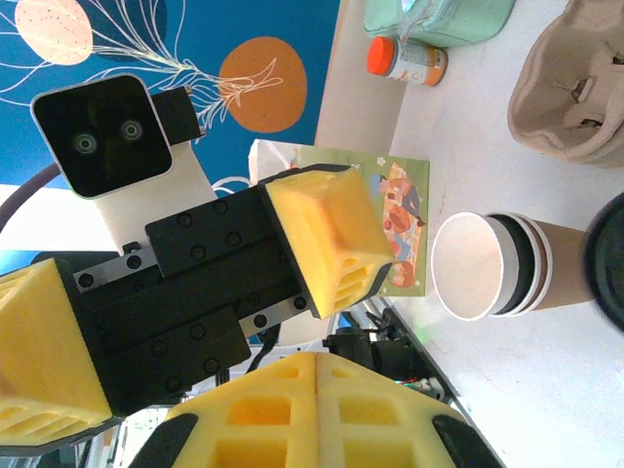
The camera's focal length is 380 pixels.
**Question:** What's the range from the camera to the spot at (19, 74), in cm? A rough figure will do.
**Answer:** 58cm

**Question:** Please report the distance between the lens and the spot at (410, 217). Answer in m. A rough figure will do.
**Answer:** 0.58m

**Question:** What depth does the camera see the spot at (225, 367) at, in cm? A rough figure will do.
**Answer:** 16cm

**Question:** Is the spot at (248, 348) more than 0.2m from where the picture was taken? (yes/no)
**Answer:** No

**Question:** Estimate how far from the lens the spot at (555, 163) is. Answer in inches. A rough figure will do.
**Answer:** 15in

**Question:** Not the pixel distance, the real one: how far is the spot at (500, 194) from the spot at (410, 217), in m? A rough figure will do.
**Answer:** 0.15m

